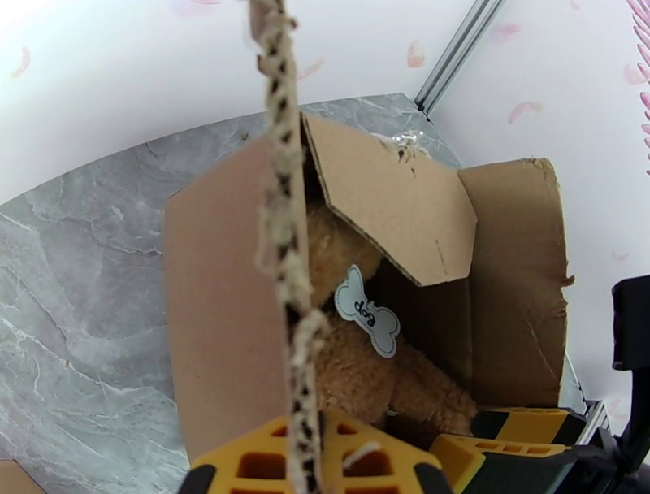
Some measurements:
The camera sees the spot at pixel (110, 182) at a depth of 36.2 centimetres.
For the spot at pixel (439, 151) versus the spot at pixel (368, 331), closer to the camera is the spot at pixel (368, 331).
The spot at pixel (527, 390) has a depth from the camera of 16.5 centimetres.
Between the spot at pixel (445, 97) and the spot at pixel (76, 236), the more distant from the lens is the spot at pixel (445, 97).
